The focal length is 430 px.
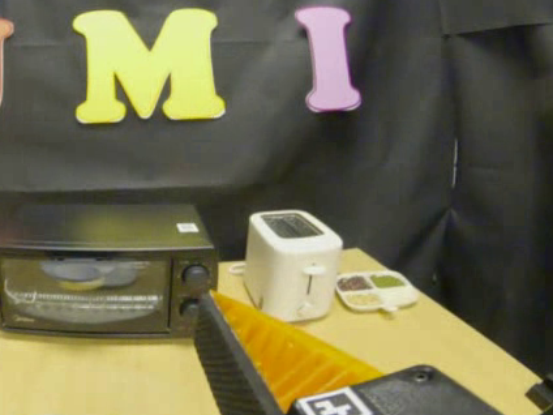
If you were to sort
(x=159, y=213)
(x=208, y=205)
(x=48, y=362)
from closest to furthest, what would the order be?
(x=48, y=362) < (x=159, y=213) < (x=208, y=205)

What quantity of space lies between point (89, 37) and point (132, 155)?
33.8cm

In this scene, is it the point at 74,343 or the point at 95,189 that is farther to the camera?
the point at 95,189

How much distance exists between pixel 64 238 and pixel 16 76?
534 mm

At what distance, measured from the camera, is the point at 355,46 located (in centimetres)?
104.5

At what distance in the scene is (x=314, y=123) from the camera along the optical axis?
1.038 m

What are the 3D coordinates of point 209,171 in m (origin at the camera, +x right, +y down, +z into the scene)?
(-0.153, -0.094, 0.965)

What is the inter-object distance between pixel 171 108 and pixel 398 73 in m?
0.648

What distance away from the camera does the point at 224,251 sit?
3.392 ft

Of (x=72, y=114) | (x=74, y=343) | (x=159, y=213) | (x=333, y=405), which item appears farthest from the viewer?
(x=72, y=114)

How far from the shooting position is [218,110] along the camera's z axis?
958 millimetres

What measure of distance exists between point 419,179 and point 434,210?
13.3cm

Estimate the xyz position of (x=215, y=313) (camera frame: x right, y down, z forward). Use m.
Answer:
(-0.018, 0.041, 0.139)

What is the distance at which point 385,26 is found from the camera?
1.084m

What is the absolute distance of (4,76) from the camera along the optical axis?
766 millimetres

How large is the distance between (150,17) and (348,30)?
1.701 feet

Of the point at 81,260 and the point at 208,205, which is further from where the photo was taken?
the point at 208,205

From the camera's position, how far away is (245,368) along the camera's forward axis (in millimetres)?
108

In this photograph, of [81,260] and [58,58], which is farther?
[58,58]

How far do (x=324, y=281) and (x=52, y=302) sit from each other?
1.364 ft

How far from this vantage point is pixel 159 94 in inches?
35.72

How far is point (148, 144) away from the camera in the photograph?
2.989ft

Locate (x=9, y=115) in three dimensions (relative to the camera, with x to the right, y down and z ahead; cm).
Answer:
(-57.9, -23.0, 78.5)
